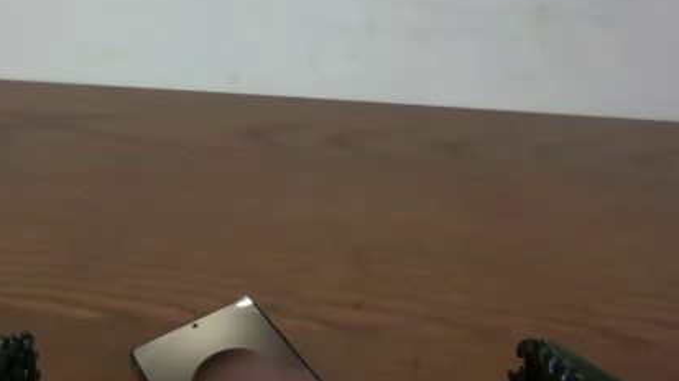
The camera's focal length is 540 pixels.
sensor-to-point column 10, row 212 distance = 37.4 cm
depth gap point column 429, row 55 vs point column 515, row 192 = 12.0 cm
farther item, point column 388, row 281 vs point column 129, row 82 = point column 129, row 82
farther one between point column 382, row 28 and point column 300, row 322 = point column 382, row 28
